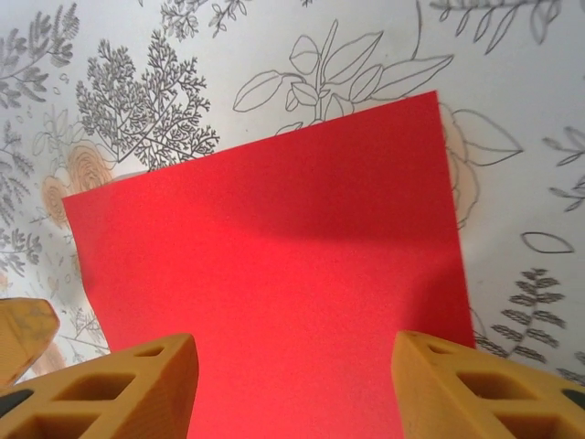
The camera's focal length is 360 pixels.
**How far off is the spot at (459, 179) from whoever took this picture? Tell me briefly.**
Roughly 3.3 inches from the viewpoint.

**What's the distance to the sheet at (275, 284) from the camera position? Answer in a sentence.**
Its depth is about 4.8 inches.

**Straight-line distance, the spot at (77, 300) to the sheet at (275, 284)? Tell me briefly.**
Around 6.2 inches, point to point.

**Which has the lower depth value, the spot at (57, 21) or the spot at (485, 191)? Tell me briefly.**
The spot at (485, 191).

